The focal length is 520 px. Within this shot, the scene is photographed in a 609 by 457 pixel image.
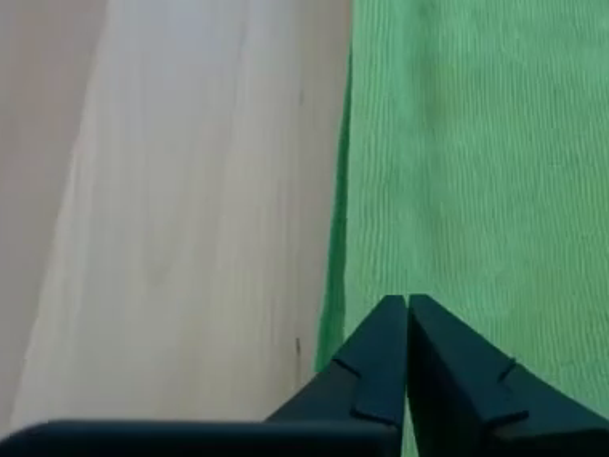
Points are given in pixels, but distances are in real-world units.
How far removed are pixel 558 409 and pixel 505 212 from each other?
0.111 metres

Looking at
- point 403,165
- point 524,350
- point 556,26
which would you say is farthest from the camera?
point 556,26

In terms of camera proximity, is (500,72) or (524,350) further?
(500,72)

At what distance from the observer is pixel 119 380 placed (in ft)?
0.491

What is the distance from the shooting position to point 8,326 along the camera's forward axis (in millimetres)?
155

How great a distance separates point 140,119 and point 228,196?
0.040m

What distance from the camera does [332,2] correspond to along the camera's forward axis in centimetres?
19.2

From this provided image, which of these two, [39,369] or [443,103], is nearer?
[39,369]

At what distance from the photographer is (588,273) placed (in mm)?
152

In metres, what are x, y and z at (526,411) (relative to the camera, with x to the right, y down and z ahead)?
(0.026, 0.021, 0.058)

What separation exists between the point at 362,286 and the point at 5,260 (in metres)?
0.105

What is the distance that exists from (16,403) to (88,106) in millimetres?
92

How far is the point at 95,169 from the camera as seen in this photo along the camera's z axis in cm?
17.0

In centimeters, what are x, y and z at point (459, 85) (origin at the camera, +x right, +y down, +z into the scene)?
(5.4, -5.0, 17.6)

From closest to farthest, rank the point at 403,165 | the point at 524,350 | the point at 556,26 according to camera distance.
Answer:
the point at 524,350 < the point at 403,165 < the point at 556,26

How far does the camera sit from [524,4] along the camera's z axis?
0.616 ft

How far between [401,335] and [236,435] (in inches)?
1.98

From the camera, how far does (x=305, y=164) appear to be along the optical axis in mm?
171

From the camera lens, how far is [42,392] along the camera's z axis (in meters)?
0.149

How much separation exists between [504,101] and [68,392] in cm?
16.2

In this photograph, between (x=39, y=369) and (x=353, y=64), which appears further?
(x=353, y=64)

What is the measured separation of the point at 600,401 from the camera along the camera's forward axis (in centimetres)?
13.9

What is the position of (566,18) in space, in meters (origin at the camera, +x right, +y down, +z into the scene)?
(0.100, -0.080, 0.187)
